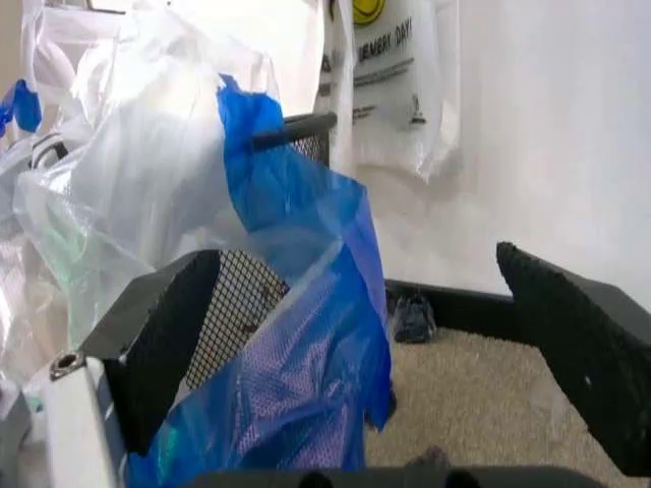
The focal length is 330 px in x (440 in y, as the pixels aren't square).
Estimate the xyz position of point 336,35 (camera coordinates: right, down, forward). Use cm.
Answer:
(1.9, -18.8, 39.1)

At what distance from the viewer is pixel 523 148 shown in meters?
0.393

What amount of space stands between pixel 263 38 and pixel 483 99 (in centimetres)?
36.8

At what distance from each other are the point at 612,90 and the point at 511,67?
0.323ft

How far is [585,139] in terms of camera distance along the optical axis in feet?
1.176

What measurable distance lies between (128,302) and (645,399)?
121mm

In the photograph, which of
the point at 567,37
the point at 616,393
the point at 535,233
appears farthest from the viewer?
the point at 535,233

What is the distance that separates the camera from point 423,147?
1.251ft

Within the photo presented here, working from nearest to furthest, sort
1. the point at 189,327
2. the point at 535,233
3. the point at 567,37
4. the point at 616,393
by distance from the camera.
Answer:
the point at 616,393
the point at 189,327
the point at 567,37
the point at 535,233

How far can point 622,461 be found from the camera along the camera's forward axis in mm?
74

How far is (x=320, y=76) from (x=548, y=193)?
11.72 inches

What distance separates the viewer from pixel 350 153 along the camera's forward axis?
1.383ft

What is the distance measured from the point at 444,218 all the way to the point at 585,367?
1.326 feet

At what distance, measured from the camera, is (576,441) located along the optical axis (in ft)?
1.075

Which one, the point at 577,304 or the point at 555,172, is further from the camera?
the point at 555,172

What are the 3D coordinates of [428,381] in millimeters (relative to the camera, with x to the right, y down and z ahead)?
(142, 133, 430)

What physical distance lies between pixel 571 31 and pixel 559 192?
0.131m

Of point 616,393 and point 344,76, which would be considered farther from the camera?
point 344,76

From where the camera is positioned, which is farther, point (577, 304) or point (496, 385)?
point (496, 385)

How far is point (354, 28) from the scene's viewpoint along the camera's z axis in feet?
1.501

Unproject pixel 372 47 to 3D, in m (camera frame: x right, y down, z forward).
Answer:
(0.071, -0.203, 0.447)

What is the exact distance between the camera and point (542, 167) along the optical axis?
38.7cm

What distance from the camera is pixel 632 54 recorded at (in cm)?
32.3
